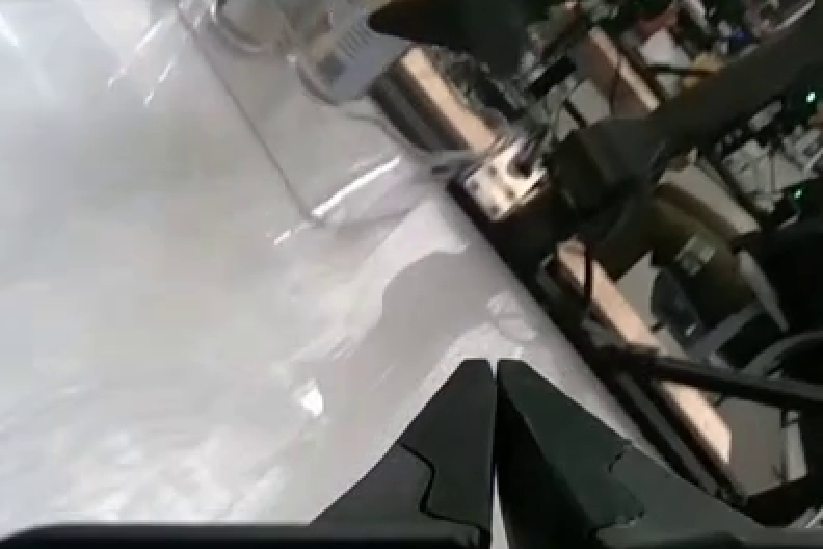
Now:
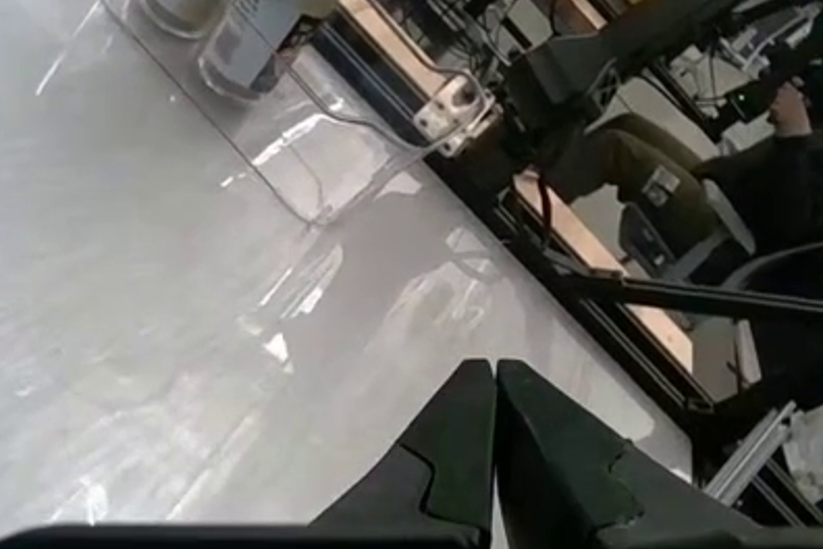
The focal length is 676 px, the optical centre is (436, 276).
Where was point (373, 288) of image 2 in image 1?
[409, 342]
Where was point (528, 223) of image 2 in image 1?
[571, 293]
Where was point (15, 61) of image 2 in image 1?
[102, 99]
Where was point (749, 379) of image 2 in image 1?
[790, 478]
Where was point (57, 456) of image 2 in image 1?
[89, 470]
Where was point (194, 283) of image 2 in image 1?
[238, 319]
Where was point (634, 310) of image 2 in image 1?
[671, 391]
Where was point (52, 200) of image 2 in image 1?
[118, 228]
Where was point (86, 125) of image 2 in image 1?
[157, 162]
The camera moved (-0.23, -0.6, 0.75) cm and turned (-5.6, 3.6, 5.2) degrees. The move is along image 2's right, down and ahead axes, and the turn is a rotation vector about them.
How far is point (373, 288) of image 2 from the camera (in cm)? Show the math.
Match in image 1: (409, 342)
Lens distortion: small
Without the rotation = (409, 342) rotated by (5.6, -3.6, -5.2) degrees = (370, 280)
Shift in y = 280 − 288 = -8 px, too small to triangulate
Depth ≈ 50.3 cm
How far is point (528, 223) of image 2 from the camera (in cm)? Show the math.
Match in image 1: (571, 293)
Lens distortion: small
Without the rotation = (571, 293) rotated by (5.6, -3.6, -5.2) degrees = (526, 217)
Shift in y = 217 − 223 = -6 px, too small to triangulate
Depth ≈ 68.9 cm
